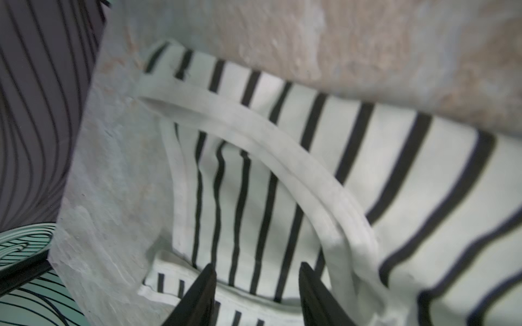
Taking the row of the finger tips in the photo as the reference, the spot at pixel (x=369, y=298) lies below it.
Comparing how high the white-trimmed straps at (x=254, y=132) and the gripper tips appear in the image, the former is higher.
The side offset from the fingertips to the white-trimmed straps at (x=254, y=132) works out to 2 millimeters to the left.
